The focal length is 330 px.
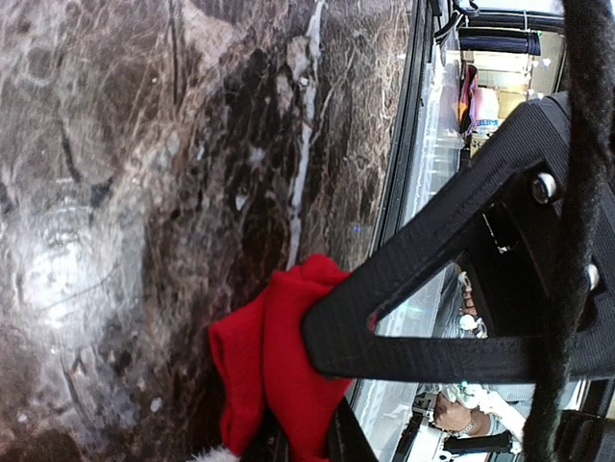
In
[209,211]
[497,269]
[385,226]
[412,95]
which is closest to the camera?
[209,211]

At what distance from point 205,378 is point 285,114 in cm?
6.8

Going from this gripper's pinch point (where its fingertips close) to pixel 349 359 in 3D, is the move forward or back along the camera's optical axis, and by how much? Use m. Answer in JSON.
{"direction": "back", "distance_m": 0.018}

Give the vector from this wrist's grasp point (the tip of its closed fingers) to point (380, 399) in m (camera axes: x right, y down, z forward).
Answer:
(0.061, 0.080, 0.142)

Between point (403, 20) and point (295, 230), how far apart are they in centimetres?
17.7

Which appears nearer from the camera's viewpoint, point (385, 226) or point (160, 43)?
point (160, 43)

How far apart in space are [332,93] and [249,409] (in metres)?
0.099

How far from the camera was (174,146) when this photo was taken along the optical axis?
0.055 meters

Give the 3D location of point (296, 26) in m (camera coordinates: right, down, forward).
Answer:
(-0.001, -0.058, 0.081)

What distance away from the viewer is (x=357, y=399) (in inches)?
7.34

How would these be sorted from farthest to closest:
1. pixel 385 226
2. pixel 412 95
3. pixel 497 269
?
pixel 412 95 > pixel 385 226 > pixel 497 269

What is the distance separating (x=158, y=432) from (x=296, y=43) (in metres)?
0.102

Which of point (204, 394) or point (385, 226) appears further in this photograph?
point (385, 226)

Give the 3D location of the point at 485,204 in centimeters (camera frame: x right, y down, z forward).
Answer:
(4.4, -0.7, 7.0)

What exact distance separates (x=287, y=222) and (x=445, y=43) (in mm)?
400

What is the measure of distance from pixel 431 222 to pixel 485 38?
28.39 inches

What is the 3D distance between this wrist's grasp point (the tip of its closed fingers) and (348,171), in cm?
8.4

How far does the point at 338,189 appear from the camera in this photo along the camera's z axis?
0.119 meters

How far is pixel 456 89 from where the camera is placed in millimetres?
509

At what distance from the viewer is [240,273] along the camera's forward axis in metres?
0.076

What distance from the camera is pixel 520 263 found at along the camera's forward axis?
8.2 centimetres

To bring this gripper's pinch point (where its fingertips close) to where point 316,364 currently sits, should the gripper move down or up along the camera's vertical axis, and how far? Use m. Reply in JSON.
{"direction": "up", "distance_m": 0.020}

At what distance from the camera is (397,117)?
179mm

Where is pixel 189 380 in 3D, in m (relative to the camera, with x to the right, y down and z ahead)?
(-0.024, 0.032, 0.064)

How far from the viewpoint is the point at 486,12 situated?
1.589 ft

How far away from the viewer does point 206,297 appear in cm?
6.7

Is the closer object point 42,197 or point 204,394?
point 42,197
